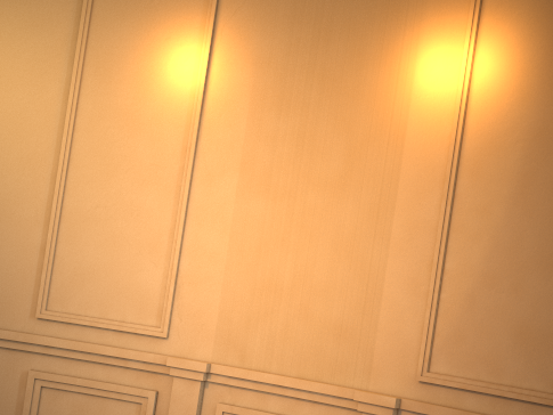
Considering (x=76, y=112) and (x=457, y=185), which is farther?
(x=76, y=112)

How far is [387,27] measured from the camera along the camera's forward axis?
4.67m

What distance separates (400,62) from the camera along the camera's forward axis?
4594mm

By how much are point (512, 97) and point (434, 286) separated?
0.84 meters

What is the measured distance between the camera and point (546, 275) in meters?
3.90

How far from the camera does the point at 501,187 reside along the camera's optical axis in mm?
4145

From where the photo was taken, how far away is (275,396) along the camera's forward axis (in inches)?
183

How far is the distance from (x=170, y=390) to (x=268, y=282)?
731 mm

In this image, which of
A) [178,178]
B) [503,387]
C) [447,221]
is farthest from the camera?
[178,178]

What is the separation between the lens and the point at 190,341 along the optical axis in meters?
4.88

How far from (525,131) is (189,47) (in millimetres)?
1814

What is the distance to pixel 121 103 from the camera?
5165mm

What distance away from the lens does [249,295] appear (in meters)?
4.80

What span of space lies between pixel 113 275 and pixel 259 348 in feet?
2.84

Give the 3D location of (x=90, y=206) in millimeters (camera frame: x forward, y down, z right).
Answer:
(5122, -1, -938)

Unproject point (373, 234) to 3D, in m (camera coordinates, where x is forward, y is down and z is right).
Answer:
(4.52, 0.12, 0.43)

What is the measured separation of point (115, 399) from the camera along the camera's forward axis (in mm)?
4956

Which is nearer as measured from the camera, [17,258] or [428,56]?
[428,56]

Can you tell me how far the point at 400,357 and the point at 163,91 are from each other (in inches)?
71.9

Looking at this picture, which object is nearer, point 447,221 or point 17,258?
point 447,221

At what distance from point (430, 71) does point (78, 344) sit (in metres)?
2.15

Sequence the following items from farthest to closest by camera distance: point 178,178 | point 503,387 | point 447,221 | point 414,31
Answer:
point 178,178 → point 414,31 → point 447,221 → point 503,387

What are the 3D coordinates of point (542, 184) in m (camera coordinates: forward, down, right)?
(4.01, -0.09, 1.05)
